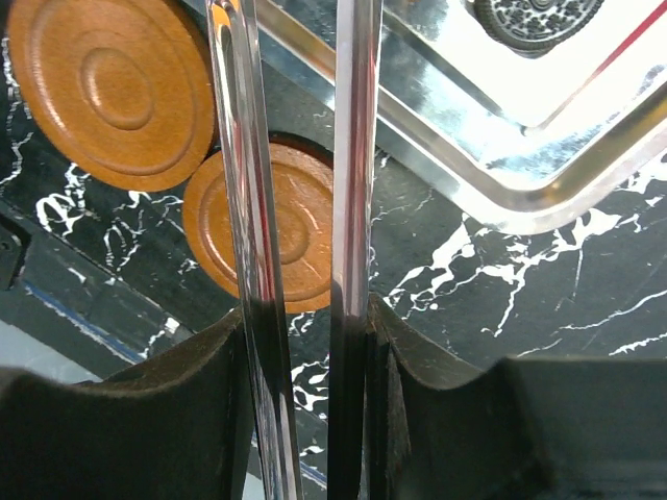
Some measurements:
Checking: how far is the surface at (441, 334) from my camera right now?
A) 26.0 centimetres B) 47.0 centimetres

A) 26.0 centimetres

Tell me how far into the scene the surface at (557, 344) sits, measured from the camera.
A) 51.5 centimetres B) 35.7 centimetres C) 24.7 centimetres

C) 24.7 centimetres

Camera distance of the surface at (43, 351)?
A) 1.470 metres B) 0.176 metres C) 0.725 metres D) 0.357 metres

D) 0.357 metres

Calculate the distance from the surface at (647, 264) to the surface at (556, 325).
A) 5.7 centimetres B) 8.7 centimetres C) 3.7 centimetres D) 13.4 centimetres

A) 5.7 centimetres

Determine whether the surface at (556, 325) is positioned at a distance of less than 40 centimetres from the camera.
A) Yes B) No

A) Yes

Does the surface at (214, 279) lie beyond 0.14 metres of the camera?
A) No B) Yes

B) Yes

